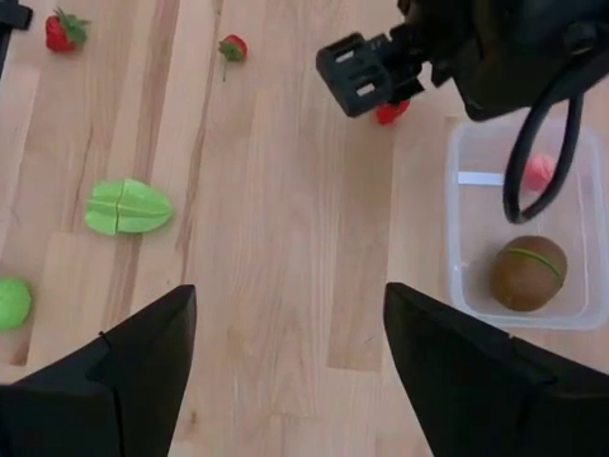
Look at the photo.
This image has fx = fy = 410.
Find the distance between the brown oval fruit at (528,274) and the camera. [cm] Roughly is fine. 33
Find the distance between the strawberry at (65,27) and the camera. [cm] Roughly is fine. 41
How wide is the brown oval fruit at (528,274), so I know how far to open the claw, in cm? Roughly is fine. 7
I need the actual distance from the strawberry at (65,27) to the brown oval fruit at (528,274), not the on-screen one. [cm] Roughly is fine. 48
